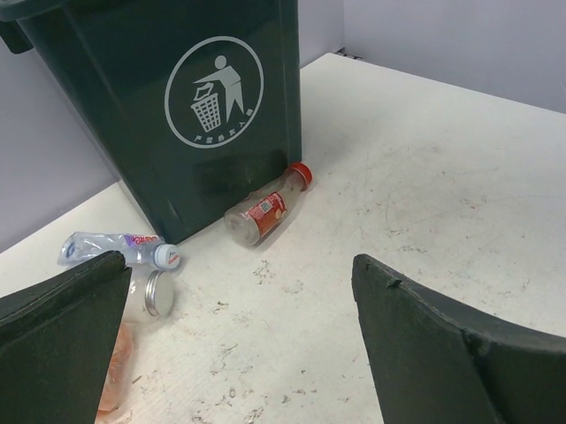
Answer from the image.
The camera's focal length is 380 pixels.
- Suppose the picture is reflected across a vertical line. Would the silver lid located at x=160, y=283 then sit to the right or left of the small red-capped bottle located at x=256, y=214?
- Right.
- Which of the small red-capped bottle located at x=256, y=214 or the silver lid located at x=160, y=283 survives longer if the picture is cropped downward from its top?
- The silver lid.
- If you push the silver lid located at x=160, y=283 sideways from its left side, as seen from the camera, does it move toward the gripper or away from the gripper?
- Toward the gripper.
